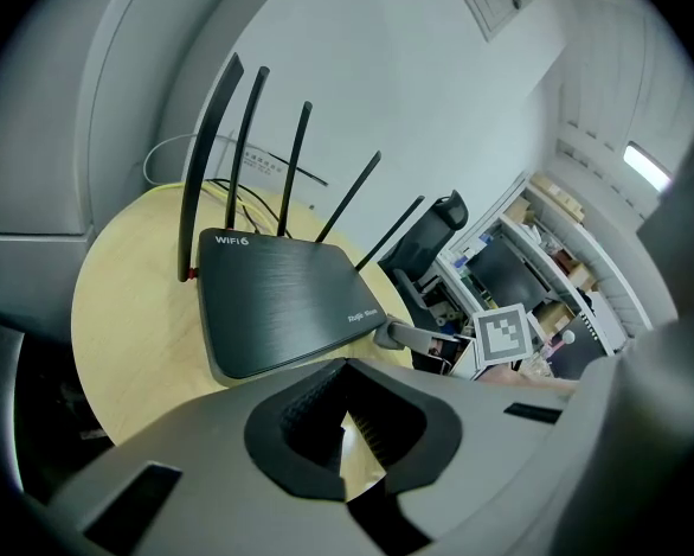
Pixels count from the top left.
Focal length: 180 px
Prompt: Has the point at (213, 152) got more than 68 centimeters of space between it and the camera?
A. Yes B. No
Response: B

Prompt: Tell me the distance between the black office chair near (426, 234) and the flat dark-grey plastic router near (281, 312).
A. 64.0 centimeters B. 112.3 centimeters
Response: B

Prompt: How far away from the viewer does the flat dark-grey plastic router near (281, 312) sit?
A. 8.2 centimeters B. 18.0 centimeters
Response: B

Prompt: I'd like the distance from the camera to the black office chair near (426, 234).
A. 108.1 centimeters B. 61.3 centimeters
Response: A

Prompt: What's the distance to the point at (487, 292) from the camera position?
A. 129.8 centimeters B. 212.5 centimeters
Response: A

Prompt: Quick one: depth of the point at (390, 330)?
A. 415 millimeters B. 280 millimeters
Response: B

